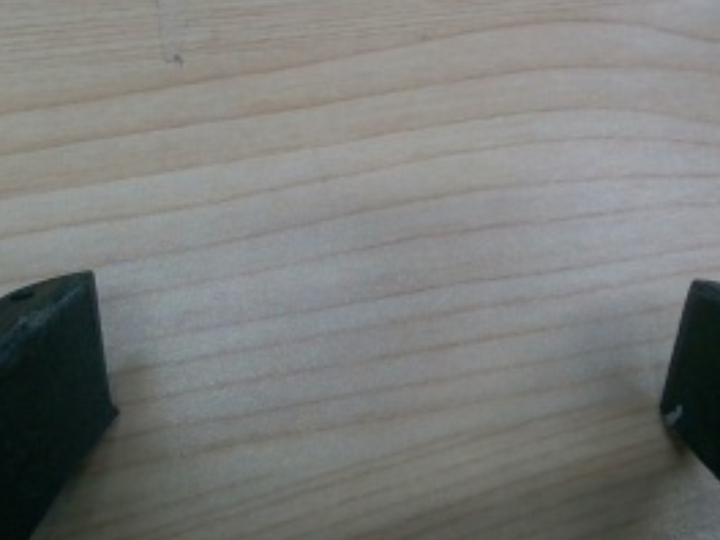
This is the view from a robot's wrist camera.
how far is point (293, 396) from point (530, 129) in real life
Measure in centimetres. About 7.4 centimetres apart.
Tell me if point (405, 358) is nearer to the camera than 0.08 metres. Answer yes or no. No
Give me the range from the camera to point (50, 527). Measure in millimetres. That's 87 millimetres.
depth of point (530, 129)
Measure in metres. It's 0.125 metres away.
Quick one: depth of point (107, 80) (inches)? 4.9 inches or so.
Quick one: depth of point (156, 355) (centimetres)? I'd estimate 10.0 centimetres.
